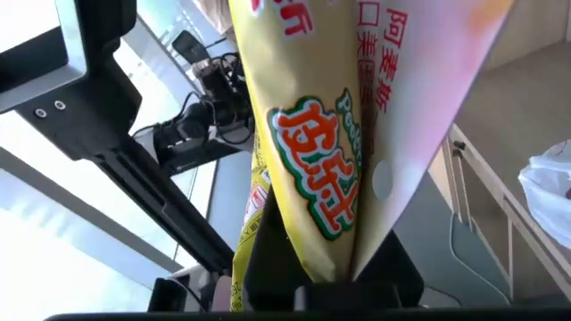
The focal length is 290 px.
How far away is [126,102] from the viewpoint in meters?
0.283

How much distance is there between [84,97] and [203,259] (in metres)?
0.281

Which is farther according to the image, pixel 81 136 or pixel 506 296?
pixel 506 296

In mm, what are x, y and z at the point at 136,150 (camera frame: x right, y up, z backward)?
(-163, 8, -318)

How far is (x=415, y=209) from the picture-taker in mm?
1301

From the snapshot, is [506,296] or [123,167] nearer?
[123,167]

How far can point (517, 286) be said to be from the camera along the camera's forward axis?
923 mm

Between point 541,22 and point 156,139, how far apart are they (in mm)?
969

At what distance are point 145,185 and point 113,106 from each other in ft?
0.337

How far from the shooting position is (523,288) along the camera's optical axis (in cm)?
92.2

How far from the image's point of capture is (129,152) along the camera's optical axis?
0.311 meters

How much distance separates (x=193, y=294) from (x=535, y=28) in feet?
3.200

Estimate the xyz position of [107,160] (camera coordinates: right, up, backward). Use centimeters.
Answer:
(-18.9, -0.3, -30.7)

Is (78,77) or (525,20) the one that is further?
(525,20)

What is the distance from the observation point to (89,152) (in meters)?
0.288

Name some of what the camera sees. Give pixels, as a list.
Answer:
- pouch (330,134)

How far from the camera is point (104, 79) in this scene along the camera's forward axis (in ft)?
0.842

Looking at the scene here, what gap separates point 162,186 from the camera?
344 mm
